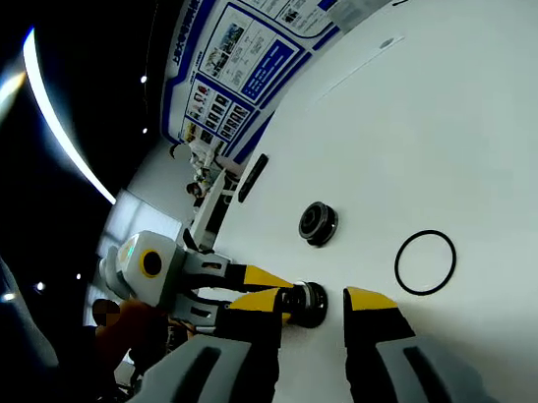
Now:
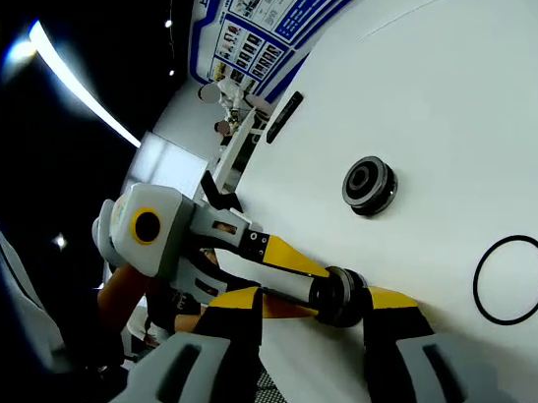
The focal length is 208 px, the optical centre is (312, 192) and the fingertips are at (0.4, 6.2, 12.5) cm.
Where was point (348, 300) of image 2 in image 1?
[309, 305]
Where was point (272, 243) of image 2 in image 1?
[249, 269]
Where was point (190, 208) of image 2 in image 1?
[182, 254]
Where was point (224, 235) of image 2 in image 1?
[212, 271]
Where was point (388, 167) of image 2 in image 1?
[328, 207]
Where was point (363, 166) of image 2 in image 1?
[311, 209]
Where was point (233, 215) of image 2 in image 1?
[217, 256]
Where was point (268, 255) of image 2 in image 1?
[247, 278]
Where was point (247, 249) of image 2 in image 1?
[230, 277]
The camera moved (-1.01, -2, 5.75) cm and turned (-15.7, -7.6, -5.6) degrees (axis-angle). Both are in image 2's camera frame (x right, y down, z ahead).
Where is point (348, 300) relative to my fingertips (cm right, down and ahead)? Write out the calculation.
Match in image 1: (309, 305)
Lens distortion: large, but it mostly cancels out here
Corrected for the turn = (309, 305) rotated by (15.7, 7.6, 5.6) degrees = (328, 240)
Parallax in y = 240 − 300 = -60 px
Pixels from centre = 240 − 192 = 48 px
Depth = (focal length × move down − pixels from centre × move ahead) / parallax = (208 × (-2) − 48 × 5.75) / (-60) = (-416 − 276) / (-60) = -692 / (-60) = 11.5 cm
Right of the camera ≈ 2.2 cm
Down from the camera ≈ 6.7 cm
From the fingertips = (right, down, depth) − fingertips = (2.2, 6.7, 11.5) − (0.4, 6.2, 12.5) = (1.8, 0.5, -1.0) cm
Between the fingers? yes
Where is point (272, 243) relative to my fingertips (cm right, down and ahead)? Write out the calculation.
Match in image 1: (249, 269)
Lens distortion: too large to triangulate
Estimated depth ≈ 13.9 cm
Right of the camera ≈ -2.8 cm
Down from the camera ≈ 3.5 cm
From the fingertips = (right, down, depth) − fingertips = (-2.8, 3.5, 13.9) − (0.4, 6.2, 12.5) = (-3.2, -2.7, 1.4) cm
Between the fingers? no
